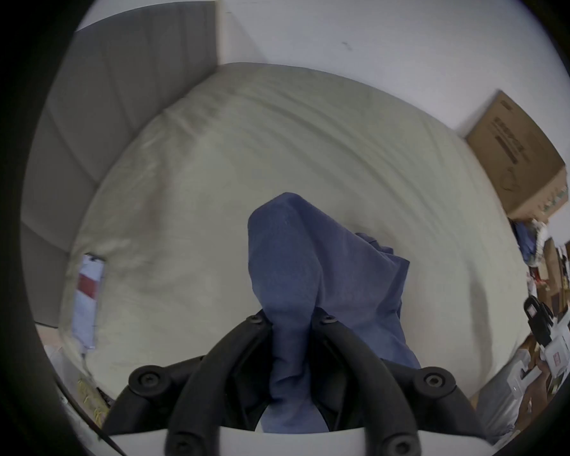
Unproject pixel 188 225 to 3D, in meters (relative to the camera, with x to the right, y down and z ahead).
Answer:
(-0.144, -0.004, 0.247)

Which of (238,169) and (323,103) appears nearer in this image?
(238,169)

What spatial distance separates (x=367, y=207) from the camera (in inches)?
11.47

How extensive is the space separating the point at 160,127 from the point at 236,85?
0.978 ft

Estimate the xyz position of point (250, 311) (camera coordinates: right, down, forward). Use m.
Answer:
(-0.044, 0.103, 0.206)

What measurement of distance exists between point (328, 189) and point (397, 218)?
0.140 metres

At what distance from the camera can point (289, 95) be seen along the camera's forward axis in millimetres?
457

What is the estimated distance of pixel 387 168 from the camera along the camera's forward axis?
349mm

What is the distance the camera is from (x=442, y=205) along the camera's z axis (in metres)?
0.328

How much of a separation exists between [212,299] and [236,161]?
23.4 centimetres

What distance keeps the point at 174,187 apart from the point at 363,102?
648 millimetres

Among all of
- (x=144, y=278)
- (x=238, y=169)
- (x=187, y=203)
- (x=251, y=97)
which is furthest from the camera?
(x=251, y=97)

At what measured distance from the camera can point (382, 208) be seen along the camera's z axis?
295 mm

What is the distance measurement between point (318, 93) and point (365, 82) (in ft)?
1.425

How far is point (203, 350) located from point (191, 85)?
775 mm

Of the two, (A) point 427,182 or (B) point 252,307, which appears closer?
(B) point 252,307

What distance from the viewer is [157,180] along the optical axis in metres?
0.280

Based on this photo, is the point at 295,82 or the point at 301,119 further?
the point at 295,82

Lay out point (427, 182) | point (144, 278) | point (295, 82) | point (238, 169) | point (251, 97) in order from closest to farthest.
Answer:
point (144, 278) → point (238, 169) → point (427, 182) → point (251, 97) → point (295, 82)

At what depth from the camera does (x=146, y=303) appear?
0.190 metres

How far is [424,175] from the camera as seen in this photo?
0.365 meters

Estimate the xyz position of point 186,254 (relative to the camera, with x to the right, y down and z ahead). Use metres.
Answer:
(-0.139, 0.036, 0.229)

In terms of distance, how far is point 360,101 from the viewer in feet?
1.679
